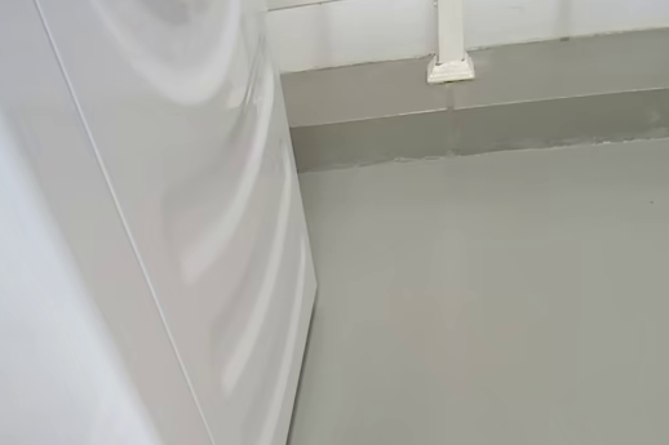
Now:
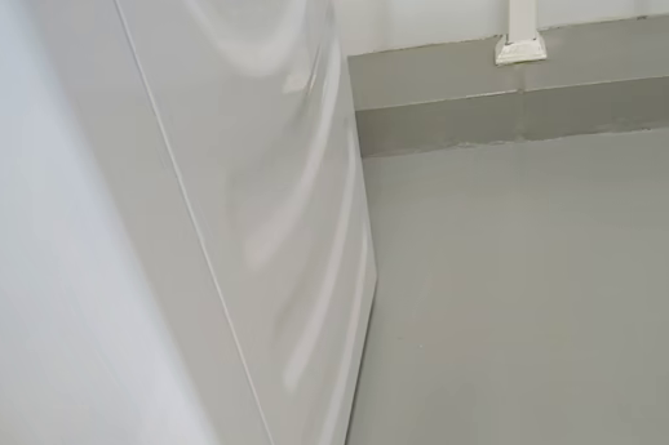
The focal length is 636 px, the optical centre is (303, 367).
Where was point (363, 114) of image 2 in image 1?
[299, 130]
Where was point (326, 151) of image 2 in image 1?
[261, 166]
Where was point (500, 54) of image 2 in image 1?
[431, 74]
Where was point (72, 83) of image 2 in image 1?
[19, 123]
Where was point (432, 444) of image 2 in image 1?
[377, 441]
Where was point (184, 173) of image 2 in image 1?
[121, 196]
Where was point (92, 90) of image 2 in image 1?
[36, 129]
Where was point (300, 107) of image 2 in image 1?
[234, 130]
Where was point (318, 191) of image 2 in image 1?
[254, 206]
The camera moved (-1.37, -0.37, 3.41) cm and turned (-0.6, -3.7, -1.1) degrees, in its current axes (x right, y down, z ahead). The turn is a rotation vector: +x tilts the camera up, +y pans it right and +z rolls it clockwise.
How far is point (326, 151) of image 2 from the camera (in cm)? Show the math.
In image 1: (261, 166)
Lens distortion: small
Corrected for the turn = (261, 166) rotated by (0.6, 3.7, 1.1) degrees = (306, 159)
Disparity in x = 306 - 326 = -20 px
Pixels from centre = 306 - 303 = 3 px
Depth = (focal length * move right - pixels from centre * move ahead) / disparity = (636 * (-1.37) - 3 * 3.41) / (-20) = (-871.32 - 10.23) / (-20) = -881.55 / (-20) = 44.1 cm
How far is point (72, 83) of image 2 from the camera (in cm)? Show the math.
In image 1: (19, 123)
Lens distortion: small
Corrected for the turn = (19, 123) rotated by (0.6, 3.7, 1.1) degrees = (71, 117)
Disparity in y = 117 - 83 = 34 px
Pixels from centre = 117 - 367 = -250 px
Depth = (focal length * move down - pixels from centre * move ahead) / disparity = (636 * (-0.37) - (-250) * 3.41) / 34 = (-235.32 - (-852.5)) / 34 = 617.18 / 34 = 18.2 cm
